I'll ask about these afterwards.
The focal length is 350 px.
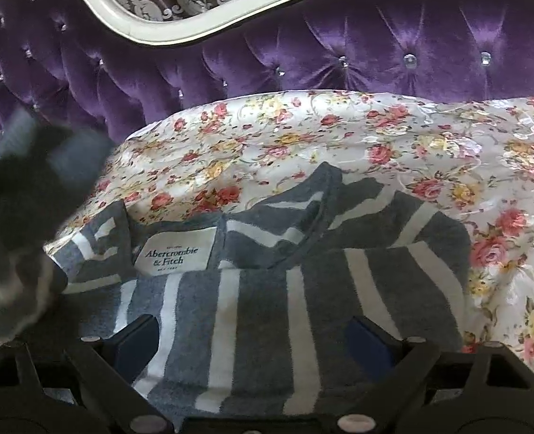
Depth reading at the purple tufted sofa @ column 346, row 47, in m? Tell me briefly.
Its depth is about 0.399 m.
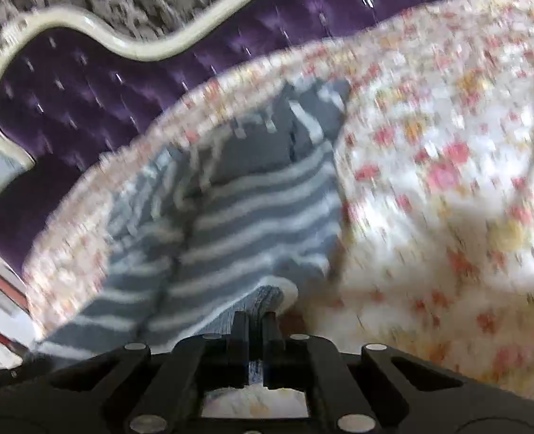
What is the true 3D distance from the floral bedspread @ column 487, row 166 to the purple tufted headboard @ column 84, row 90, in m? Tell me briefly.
The distance is about 0.940 m.
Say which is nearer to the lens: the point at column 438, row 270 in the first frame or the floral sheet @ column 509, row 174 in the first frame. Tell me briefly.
The point at column 438, row 270 in the first frame is closest.
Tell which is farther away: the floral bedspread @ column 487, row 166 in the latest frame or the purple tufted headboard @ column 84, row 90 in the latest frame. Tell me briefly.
The purple tufted headboard is the farther one.
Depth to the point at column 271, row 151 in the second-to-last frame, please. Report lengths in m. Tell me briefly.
0.360 m or so.
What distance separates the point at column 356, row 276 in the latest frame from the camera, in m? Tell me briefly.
0.246 m, roughly.
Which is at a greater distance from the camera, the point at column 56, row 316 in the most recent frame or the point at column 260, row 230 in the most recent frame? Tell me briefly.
Farther: the point at column 56, row 316 in the most recent frame
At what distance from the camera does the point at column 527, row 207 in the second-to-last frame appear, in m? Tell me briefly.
Around 0.200 m.
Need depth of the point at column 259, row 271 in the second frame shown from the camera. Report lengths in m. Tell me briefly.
Its depth is about 0.269 m.
